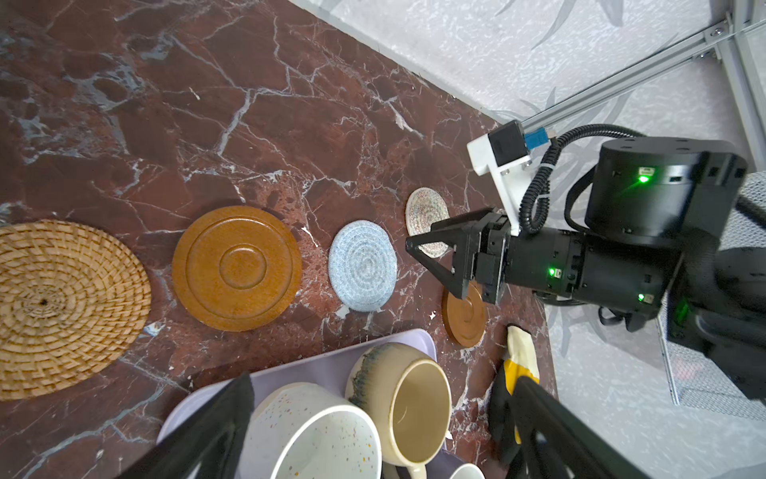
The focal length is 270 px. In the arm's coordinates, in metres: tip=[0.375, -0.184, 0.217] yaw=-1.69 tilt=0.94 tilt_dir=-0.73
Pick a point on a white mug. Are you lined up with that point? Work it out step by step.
White mug: at (312, 436)
Spot straight below the gripper: (241, 344)
Offset right in the image ≈ 0.072 m
Offset up in the image ≈ -0.085 m
Image right, in the arm's axes = (cos(yaw), sin(yaw)) = (cos(-1.69), sin(-1.69)) = (-0.119, -0.993)
Image up, in the arm's axes = (-sin(yaw), cos(yaw)) = (0.993, -0.119)
Move = offset right × image right + offset up × image up = 0.072 × (-0.119, -0.993) + (-0.085) × (0.993, -0.119) = (-0.093, -0.061) m
New position = tip + move = (0.375, -0.184) + (-0.093, -0.061) = (0.282, -0.245) m
Distance to move = √((-0.093)² + (-0.061)²) = 0.111 m
Lined up (within 0.02 m)? 0.111 ≥ 0.02, so no
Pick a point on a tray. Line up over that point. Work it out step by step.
Tray: at (325, 370)
Spot straight below the gripper: (241, 344)
Offset right in the image ≈ 0.085 m
Offset up in the image ≈ -0.030 m
Image right, in the arm's axes = (cos(yaw), sin(yaw)) = (cos(-1.69), sin(-1.69)) = (-0.119, -0.993)
Image up, in the arm's axes = (-sin(yaw), cos(yaw)) = (0.993, -0.119)
Move = offset right × image right + offset up × image up = 0.085 × (-0.119, -0.993) + (-0.030) × (0.993, -0.119) = (-0.040, -0.081) m
New position = tip + move = (0.375, -0.184) + (-0.040, -0.081) = (0.335, -0.265) m
Distance to move = √((-0.040)² + (-0.081)²) = 0.090 m
Lined up before moving (within 0.02 m)? 0.090 ≥ 0.02, so no
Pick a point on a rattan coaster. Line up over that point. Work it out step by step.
Rattan coaster: at (76, 293)
Spot straight below the gripper: (241, 344)
Offset right in the image ≈ -0.112 m
Offset up in the image ≈ 0.039 m
Image right, in the arm's axes = (cos(yaw), sin(yaw)) = (cos(-1.69), sin(-1.69)) = (-0.119, -0.993)
Image up, in the arm's axes = (-sin(yaw), cos(yaw)) = (0.993, -0.119)
Move = offset right × image right + offset up × image up = -0.112 × (-0.119, -0.993) + 0.039 × (0.993, -0.119) = (0.052, 0.107) m
New position = tip + move = (0.375, -0.184) + (0.052, 0.107) = (0.427, -0.077) m
Distance to move = √(0.052² + 0.107²) = 0.119 m
Lined up before moving (within 0.02 m)? 0.119 ≥ 0.02, so no
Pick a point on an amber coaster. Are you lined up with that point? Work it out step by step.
Amber coaster: at (237, 268)
Spot straight below the gripper: (241, 344)
Offset right in the image ≈ -0.013 m
Offset up in the image ≈ 0.064 m
Image right, in the arm's axes = (cos(yaw), sin(yaw)) = (cos(-1.69), sin(-1.69)) = (-0.119, -0.993)
Image up, in the arm's axes = (-sin(yaw), cos(yaw)) = (0.993, -0.119)
Move = offset right × image right + offset up × image up = -0.013 × (-0.119, -0.993) + 0.064 × (0.993, -0.119) = (0.065, 0.005) m
New position = tip + move = (0.375, -0.184) + (0.065, 0.005) = (0.440, -0.179) m
Distance to move = √(0.065² + 0.005²) = 0.065 m
Lined up (within 0.02 m)? 0.065 ≥ 0.02, so no
